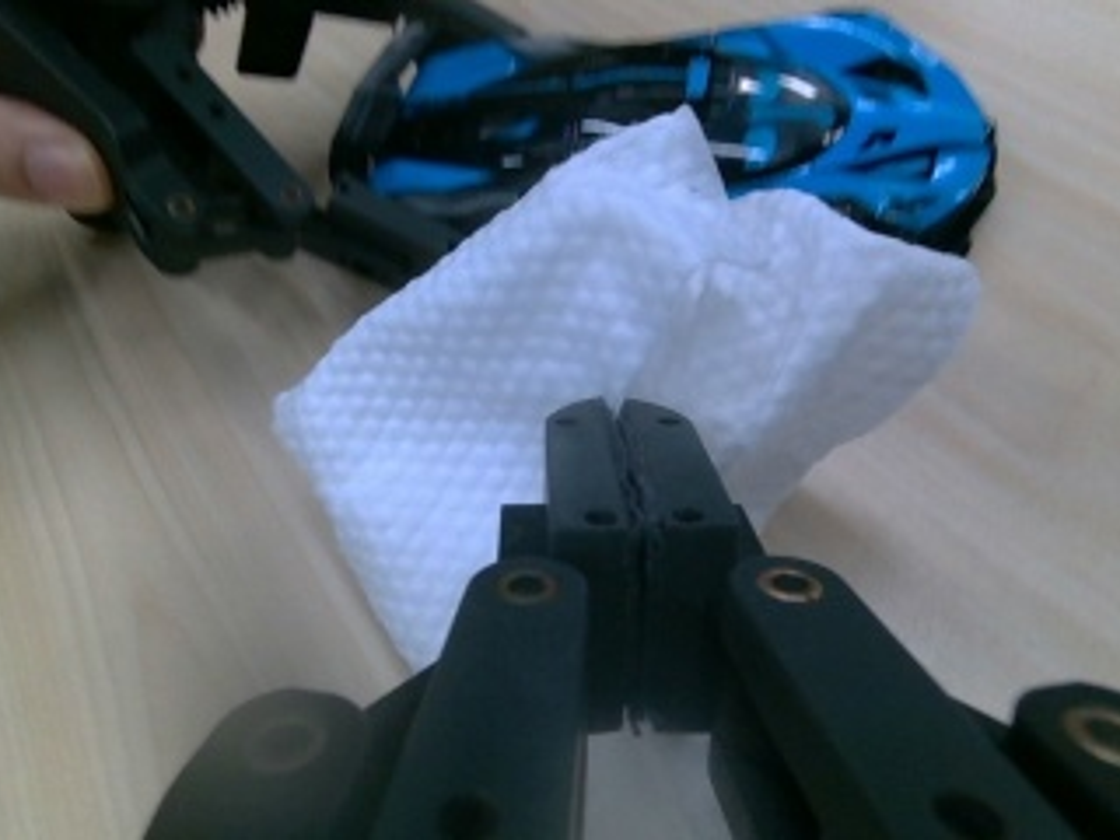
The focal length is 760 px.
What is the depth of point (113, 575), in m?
0.179
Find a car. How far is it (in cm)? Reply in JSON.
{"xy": [841, 113], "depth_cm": 16.5}
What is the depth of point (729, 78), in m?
0.172
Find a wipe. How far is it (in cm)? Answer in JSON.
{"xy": [428, 397], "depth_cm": 10.7}
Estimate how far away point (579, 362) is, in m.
0.102
